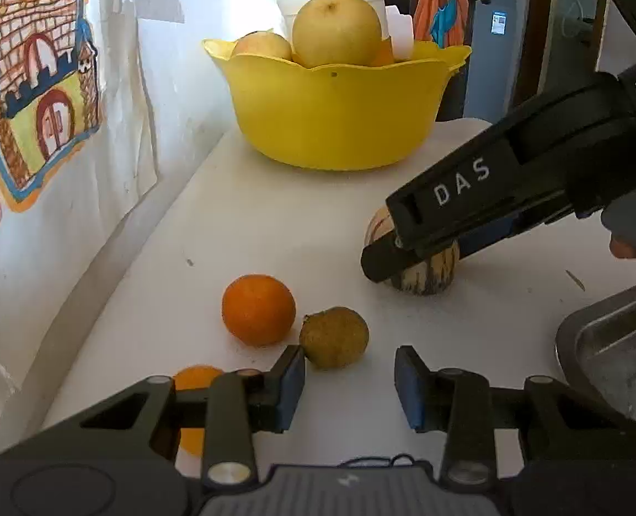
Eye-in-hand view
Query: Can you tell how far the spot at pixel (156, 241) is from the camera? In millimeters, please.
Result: 242 millimeters
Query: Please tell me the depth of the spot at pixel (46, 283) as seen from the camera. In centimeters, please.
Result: 14.0 centimeters
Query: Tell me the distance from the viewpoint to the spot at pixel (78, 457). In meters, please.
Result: 0.057 meters
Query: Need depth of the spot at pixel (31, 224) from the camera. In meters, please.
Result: 0.131 meters
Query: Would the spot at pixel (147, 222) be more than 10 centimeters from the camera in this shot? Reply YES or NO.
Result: YES
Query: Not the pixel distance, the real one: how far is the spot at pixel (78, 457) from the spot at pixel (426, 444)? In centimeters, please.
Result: 12.3 centimeters
